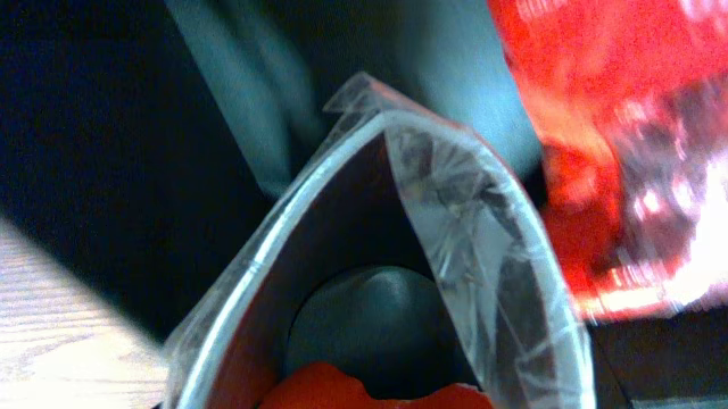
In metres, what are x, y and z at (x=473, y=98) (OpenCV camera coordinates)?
(0.040, -0.040, 0.138)

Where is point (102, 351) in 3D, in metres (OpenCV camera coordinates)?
(-0.165, 0.093, 0.229)

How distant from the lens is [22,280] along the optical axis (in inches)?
7.03

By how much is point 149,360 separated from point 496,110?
25.6 cm

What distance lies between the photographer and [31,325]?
20.5 cm

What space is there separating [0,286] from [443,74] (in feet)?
0.760

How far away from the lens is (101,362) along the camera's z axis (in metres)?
0.238

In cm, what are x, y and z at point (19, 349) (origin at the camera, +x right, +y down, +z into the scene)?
(-20.9, 8.8, 22.1)

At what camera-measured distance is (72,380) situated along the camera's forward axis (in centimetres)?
25.2

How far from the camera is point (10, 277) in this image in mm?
177

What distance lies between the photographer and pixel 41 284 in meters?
0.181

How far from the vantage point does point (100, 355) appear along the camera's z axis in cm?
23.1

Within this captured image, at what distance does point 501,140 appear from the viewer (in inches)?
5.63

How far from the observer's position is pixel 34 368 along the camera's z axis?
23.9 centimetres
